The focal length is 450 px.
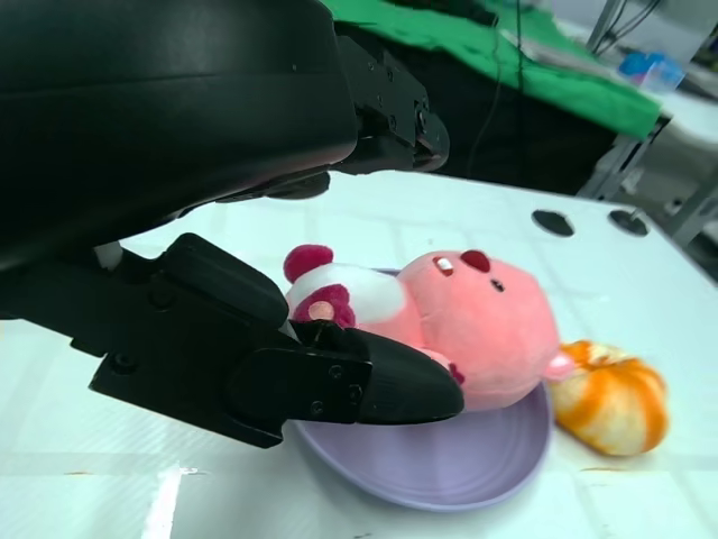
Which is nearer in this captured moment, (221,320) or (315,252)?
(221,320)

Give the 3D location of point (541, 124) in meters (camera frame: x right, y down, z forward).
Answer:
(0.334, -0.276, 0.839)

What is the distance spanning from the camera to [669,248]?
62.0 centimetres

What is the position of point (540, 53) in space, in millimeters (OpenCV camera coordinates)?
(355, -439, 894)

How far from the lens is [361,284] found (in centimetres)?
25.6

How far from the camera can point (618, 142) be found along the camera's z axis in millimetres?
874

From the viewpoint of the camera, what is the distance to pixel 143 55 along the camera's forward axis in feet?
0.18

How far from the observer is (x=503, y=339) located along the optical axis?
250 mm

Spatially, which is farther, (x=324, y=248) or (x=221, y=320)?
(x=324, y=248)

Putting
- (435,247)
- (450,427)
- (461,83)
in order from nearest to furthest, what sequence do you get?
(450,427) → (435,247) → (461,83)

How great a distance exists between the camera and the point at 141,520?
22.6 centimetres

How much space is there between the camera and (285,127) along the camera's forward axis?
72mm

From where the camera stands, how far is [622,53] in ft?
4.40

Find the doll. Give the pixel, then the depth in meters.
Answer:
(482,327), 0.251 meters

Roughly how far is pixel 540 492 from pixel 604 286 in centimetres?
28.9

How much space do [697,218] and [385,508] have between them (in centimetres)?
120.7

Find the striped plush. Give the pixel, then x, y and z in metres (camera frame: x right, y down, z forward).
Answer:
[610, 400], at (0.176, 0.094, 0.317)

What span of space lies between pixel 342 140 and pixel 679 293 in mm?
592

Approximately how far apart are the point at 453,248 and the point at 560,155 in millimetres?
535
